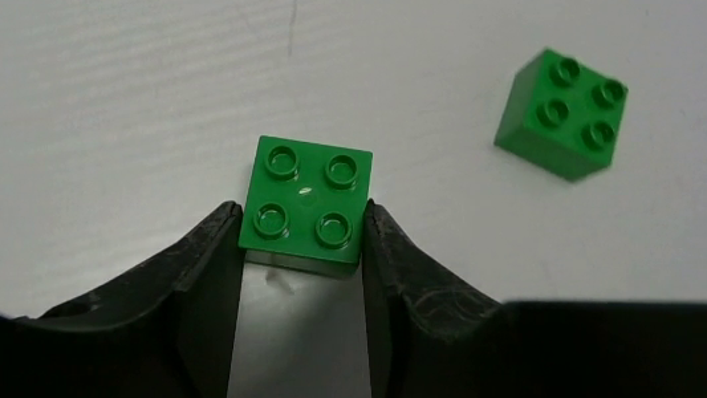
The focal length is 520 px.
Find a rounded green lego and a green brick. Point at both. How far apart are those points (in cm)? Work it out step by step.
Rounded green lego: at (333, 228), depth ≈ 13.9 cm
Green brick: at (560, 125), depth ≈ 15.9 cm
Gap across the image ≈ 7.6 cm
Depth gap = 15.9 − 13.9 = 2.0 cm
Total distance = √(gap across the image² + depth gap²) = √(7.6² + 2.0²) = 7.9 cm
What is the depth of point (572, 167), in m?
0.169
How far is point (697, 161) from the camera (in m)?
0.188
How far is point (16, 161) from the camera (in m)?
0.149
